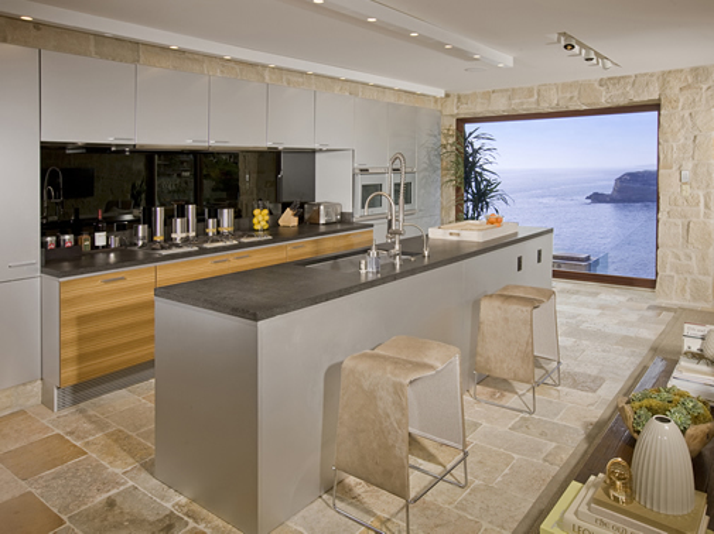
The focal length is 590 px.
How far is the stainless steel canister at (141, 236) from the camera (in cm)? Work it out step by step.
Endpoints: (141, 223), (141, 246)
Real span ~ 17.7 cm
Span in pixels = 246 - 223 = 23 px
Depth = focal length * real span / span in pixels = 590 * 17.7 / 23 = 454.0 cm
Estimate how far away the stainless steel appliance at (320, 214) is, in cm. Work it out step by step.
Endpoints: (303, 213), (341, 212)
Real span ~ 40.2 cm
Span in pixels = sqrt((341 - 303)**2 + (213 - 212)**2) = 38 px
Depth = focal length * real span / span in pixels = 590 * 40.2 / 38 = 624.2 cm
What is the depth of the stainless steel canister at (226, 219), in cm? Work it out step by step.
Endpoints: (226, 207), (226, 234)
Real span ~ 23.7 cm
Span in pixels = 234 - 207 = 27 px
Depth = focal length * real span / span in pixels = 590 * 23.7 / 27 = 517.9 cm
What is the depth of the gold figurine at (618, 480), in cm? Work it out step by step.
Endpoints: (617, 457), (619, 504)
Real span ~ 12.7 cm
Span in pixels = sqrt((619 - 617)**2 + (504 - 457)**2) = 47 px
Depth = focal length * real span / span in pixels = 590 * 12.7 / 47 = 159.4 cm
